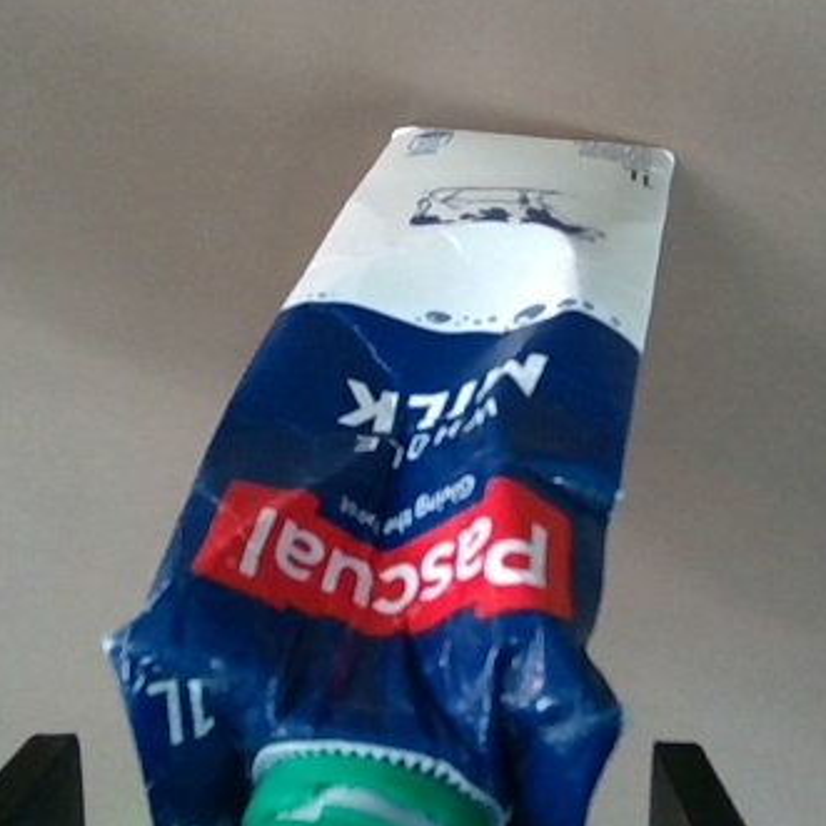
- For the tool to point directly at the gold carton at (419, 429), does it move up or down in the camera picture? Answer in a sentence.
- This photo doesn't show any gold carton.
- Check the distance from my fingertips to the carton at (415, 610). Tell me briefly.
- Something like 5.5 cm.
